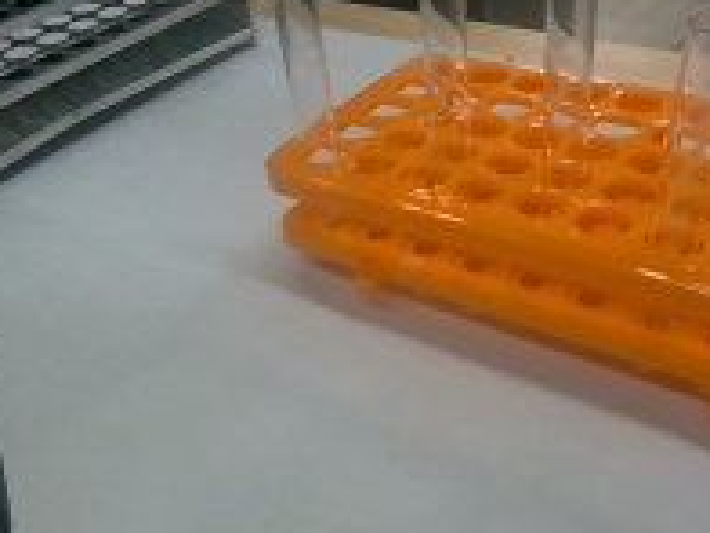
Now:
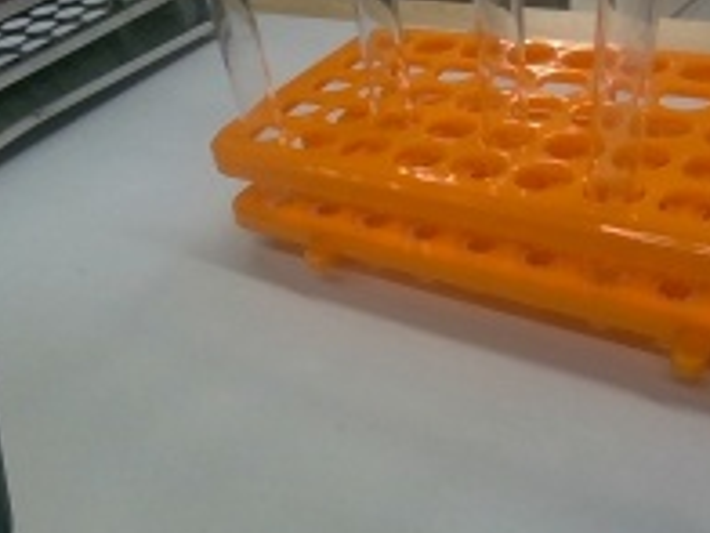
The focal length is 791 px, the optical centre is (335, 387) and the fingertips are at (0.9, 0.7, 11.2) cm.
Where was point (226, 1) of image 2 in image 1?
[297, 19]
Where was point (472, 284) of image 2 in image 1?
[520, 318]
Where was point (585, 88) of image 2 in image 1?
[641, 132]
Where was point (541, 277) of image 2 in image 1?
[591, 316]
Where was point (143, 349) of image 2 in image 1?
[187, 363]
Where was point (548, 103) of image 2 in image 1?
[607, 144]
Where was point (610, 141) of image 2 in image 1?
[671, 189]
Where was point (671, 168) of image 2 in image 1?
out of view
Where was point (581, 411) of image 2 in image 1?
[627, 453]
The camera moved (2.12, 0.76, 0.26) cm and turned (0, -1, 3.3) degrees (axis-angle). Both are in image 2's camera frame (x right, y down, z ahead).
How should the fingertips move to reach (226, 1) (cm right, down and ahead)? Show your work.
In image 1: (297, 19)
Lens distortion: small
Corrected for the turn = (297, 19) rotated by (0, 1, -3.3) degrees = (290, 22)
Shift in x = 290 - 226 = 64 px
Pixels from centre = 290 - 335 = -45 px
Depth = (focal length × move right - pixels from centre × move ahead) / shift = (791 × 2.12 - (-45) × 0.26) / 64 = (1676.92 - (-11.7)) / 64 = 1688.62 / 64 = 26.4 cm
Right of the camera = (x - centre x) × depth / focal length = (226 - 335) × 26.4 / 791 = -3.6 cm
Down from the camera = (y - centre y) × depth / focal length = (1 - 387) × 26.4 / 791 = -12.9 cm
Offset = (right, down, depth) - fingertips = (-3.6, -12.9, 26.4) - (0.9, 0.7, 11.2) = (-4.5, -13.6, 15.2) cm
Between the fingers? no
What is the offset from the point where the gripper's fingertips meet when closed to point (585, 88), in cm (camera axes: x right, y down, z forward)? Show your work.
In image 1: (641, 132)
Lens distortion: small
Corrected for the turn = (641, 132) rotated by (0, 1, -3.3) degrees = (642, 113)
Shift in x = 642 - 585 = 57 px
Pixels from centre = 642 - 335 = 307 px
Depth = (focal length × move right - pixels from centre × move ahead) / shift = (791 × 2.12 - 307 × 0.26) / 57 = (1676.92 - 79.82) / 57 = 1597.1 / 57 = 28.0 cm
Right of the camera = (x - centre x) × depth / focal length = (585 - 335) × 28.0 / 791 = 8.8 cm
Down from the camera = (y - centre y) × depth / focal length = (88 - 387) × 28.0 / 791 = -10.6 cm
Offset = (right, down, depth) - fingertips = (8.8, -10.6, 28.0) - (0.9, 0.7, 11.2) = (7.9, -11.3, 16.8) cm
Between the fingers? no
